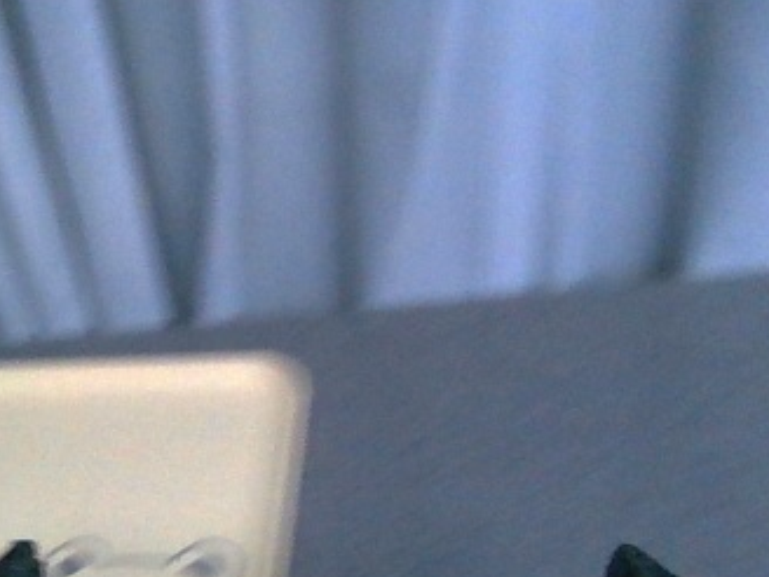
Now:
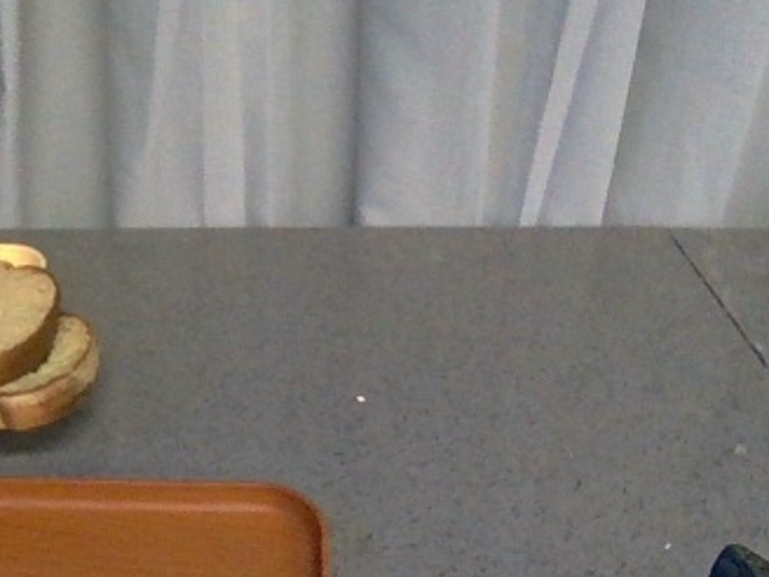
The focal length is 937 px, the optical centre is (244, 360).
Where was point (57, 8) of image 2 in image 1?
[282, 45]
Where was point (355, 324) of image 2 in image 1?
[745, 454]
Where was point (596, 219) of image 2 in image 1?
out of view
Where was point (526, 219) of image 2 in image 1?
out of view
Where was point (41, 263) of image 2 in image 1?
[290, 384]
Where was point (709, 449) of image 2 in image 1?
out of view
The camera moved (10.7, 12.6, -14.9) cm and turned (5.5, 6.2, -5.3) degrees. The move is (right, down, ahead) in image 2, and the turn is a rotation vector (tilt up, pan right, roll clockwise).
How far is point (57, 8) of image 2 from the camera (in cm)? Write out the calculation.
In image 1: (282, 45)
Lens distortion: small
Corrected for the turn = (282, 45) rotated by (-5.5, -6.2, 5.3) degrees = (205, 142)
Shift in x = 205 − 57 = 148 px
Pixels from centre = 205 − 244 = -39 px
Depth = (focal length × move right − pixels from centre × move ahead) / shift = (937 × 10.7 − (-39) × (-14.9)) / 148 = (10025.9 − 581.1) / 148 = 9444.8 / 148 = 63.8 cm
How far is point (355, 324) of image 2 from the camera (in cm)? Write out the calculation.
In image 1: (745, 454)
Lens distortion: small
Corrected for the turn = (745, 454) rotated by (-5.5, -6.2, 5.3) degrees = (614, 579)
Shift in x = 614 − 355 = 259 px
Pixels from centre = 614 − 244 = 370 px
Depth = (focal length × move right − pixels from centre × move ahead) / shift = (937 × 10.7 − 370 × (-14.9)) / 259 = (10025.9 − (-5513)) / 259 = 15538.9 / 259 = 60.0 cm
